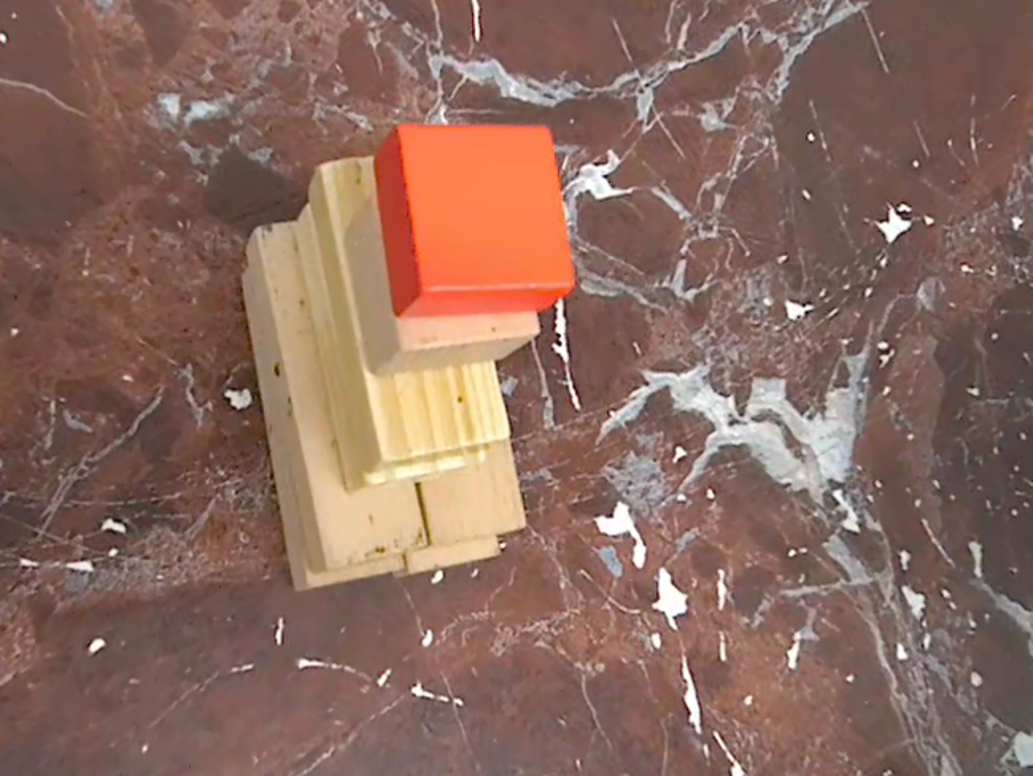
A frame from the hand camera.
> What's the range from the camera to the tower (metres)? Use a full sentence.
Measured from the camera, the tower is 0.217 m away.
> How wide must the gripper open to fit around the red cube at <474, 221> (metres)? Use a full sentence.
From the image, the width of the red cube at <474, 221> is estimated at 0.034 m.
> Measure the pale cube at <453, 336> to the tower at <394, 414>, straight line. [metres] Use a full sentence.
The vector from the pale cube at <453, 336> to the tower has a length of 0.023 m.
